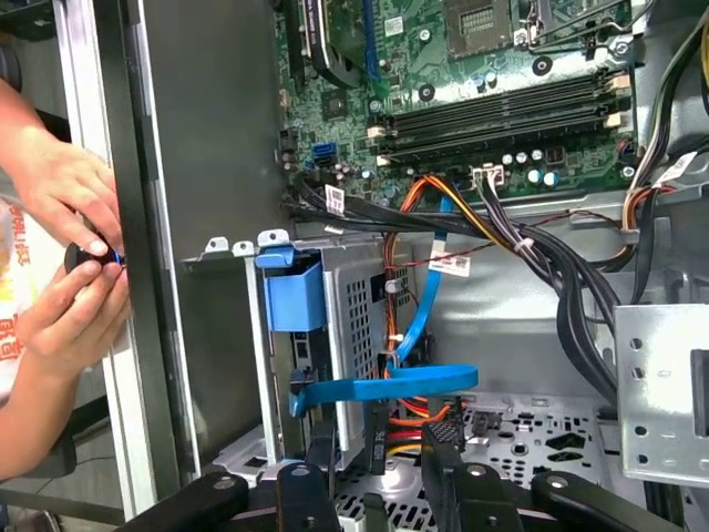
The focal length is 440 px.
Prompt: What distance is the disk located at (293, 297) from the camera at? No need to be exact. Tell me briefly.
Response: It's 20 centimeters away.

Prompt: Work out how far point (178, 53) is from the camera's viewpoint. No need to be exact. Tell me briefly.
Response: Its depth is about 24 centimeters.

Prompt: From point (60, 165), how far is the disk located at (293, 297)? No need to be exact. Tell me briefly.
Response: roughly 37 centimeters

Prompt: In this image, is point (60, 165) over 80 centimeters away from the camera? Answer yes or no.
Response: no

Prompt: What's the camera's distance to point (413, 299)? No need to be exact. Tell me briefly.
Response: Depth: 31 centimeters.

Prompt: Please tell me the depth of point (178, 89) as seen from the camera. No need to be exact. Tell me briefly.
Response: Looks like 24 centimeters.

